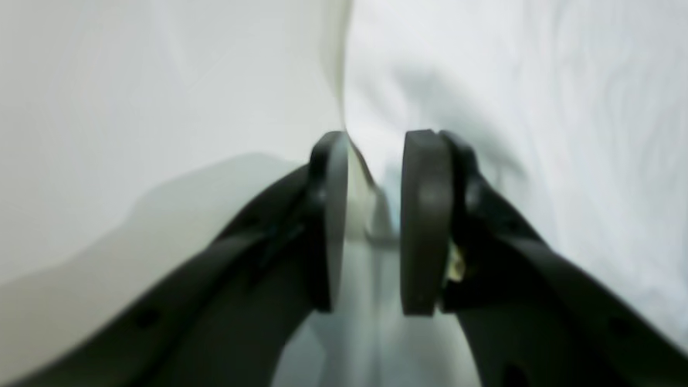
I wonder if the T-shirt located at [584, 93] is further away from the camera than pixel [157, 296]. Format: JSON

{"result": true}

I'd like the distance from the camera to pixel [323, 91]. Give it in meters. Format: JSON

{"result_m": 0.160}

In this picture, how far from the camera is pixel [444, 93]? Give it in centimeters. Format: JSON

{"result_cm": 17.8}

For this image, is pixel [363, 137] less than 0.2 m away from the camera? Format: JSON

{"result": true}

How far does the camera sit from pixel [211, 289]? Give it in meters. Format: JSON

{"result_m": 0.070}

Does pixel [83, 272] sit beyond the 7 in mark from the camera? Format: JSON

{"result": false}

